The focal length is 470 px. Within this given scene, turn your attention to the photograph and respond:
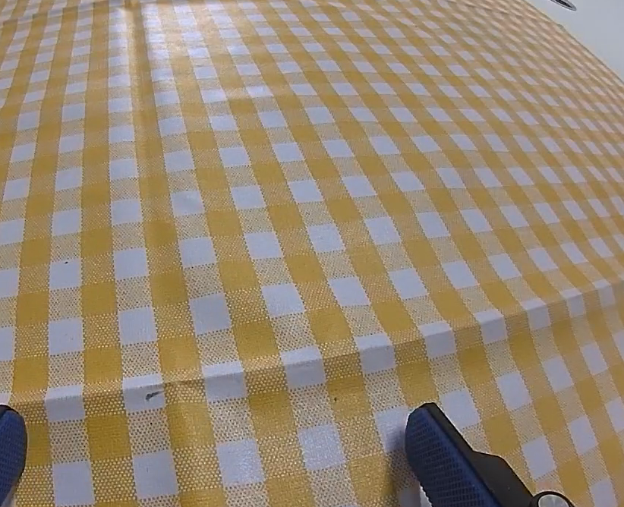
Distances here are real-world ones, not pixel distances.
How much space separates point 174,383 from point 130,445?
0.84 inches

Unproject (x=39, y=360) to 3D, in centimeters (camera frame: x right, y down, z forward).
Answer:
(-7.8, 3.1, 11.6)

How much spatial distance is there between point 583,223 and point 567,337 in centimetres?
7.3

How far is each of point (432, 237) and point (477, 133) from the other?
8.8 centimetres

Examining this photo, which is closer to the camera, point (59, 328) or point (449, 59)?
point (59, 328)

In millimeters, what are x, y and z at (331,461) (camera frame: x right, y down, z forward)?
(7, 54, 115)

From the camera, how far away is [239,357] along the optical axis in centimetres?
12.9

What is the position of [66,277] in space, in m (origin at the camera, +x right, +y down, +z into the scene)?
(-0.079, 0.007, 0.136)

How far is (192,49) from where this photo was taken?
23.9cm

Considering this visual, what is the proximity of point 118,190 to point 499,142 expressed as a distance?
18.6cm

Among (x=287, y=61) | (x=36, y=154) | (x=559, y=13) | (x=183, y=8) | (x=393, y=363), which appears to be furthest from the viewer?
(x=559, y=13)

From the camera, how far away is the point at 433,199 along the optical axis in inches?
7.41

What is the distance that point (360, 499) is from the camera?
0.11 metres

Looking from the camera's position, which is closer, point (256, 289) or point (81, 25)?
point (256, 289)

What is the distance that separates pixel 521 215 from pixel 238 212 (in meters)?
0.12

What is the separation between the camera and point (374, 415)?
0.13 metres

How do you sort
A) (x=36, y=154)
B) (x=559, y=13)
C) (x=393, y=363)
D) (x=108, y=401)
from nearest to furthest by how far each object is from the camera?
(x=108, y=401) → (x=393, y=363) → (x=36, y=154) → (x=559, y=13)

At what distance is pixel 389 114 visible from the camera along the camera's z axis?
0.732 ft

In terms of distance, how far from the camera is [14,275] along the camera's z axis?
0.435ft

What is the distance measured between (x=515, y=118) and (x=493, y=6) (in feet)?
0.75

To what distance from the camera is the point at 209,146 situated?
7.34 inches

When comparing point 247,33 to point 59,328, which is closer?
point 59,328

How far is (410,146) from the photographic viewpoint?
8.22 inches
